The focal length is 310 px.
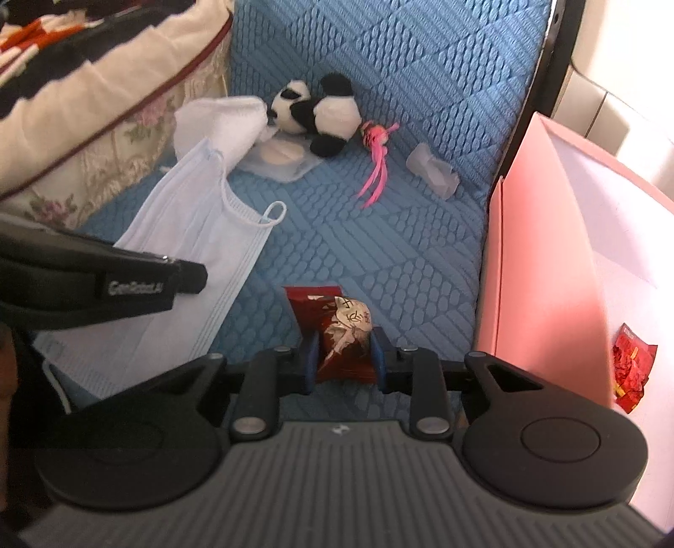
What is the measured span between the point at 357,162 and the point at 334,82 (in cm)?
9.7

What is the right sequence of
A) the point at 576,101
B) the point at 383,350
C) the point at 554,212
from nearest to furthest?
1. the point at 383,350
2. the point at 554,212
3. the point at 576,101

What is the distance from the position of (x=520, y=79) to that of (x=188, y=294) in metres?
0.335

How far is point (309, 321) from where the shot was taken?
0.488ft

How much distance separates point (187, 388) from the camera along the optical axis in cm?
7.2

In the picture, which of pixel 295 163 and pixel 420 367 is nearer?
pixel 420 367

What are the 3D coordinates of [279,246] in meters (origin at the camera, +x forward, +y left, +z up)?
(0.246, 0.050, 0.011)

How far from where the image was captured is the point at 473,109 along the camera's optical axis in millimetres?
276

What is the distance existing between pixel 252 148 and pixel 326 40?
0.151m

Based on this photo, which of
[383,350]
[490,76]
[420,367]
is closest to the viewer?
[420,367]

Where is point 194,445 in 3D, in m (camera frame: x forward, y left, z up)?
(0.047, 0.028, -0.035)

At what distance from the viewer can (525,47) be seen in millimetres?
206

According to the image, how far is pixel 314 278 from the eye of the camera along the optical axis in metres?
0.231

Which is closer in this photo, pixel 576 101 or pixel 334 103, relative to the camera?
pixel 334 103

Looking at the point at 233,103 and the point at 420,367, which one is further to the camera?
the point at 233,103

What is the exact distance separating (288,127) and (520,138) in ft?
0.841

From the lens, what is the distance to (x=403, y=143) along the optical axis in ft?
1.112

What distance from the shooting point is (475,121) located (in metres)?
0.281

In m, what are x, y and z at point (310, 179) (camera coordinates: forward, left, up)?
(0.306, 0.032, 0.082)

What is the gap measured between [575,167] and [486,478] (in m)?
0.325

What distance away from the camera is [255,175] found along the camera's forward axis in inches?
11.77

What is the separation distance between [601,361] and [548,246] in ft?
0.288

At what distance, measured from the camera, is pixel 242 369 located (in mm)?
85
